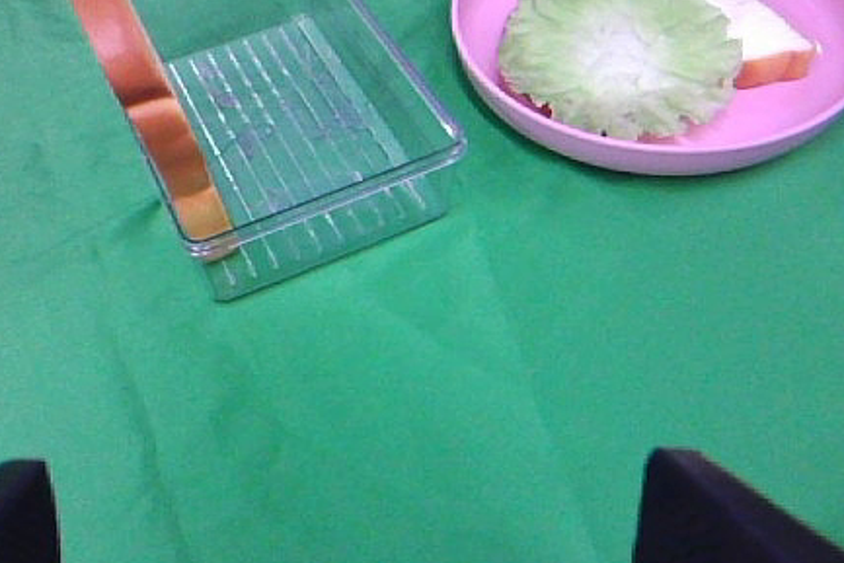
Relative to the jaws, the side-to-side position of the bread slice at (778, 53) is 222 mm to the right.
In the gripper's forward direction, the gap from the tips to the bread slice at (778, 53) measures 385 mm.
